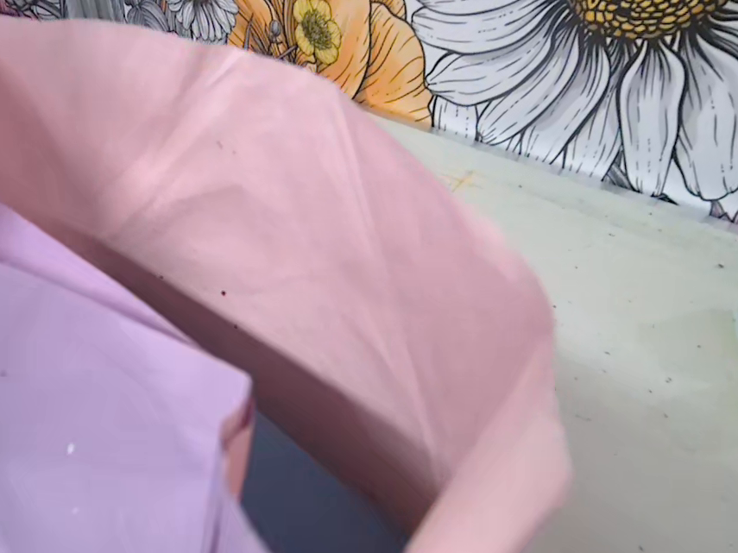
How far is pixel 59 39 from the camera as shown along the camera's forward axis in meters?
0.12

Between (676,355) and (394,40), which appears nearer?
(676,355)

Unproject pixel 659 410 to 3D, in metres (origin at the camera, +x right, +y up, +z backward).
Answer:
(0.147, -0.066, -0.329)

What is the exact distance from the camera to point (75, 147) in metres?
0.14

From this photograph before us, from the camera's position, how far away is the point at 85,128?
0.14 metres

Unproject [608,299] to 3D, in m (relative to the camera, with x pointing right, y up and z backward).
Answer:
(0.143, -0.015, -0.388)

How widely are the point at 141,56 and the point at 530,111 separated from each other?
1.457 feet

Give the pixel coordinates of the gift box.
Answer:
(318,524)

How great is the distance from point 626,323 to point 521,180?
0.15m

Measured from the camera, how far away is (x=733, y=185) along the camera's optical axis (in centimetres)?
47.6

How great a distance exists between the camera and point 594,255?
1.377 ft

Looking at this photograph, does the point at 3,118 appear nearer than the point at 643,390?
Yes

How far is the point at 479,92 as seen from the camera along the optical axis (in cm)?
53.8

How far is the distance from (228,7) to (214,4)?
0.074ft

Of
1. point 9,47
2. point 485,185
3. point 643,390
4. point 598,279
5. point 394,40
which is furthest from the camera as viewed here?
point 394,40

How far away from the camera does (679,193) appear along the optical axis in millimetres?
497

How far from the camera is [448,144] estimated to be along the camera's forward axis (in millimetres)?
520

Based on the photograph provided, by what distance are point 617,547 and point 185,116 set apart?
0.820 ft
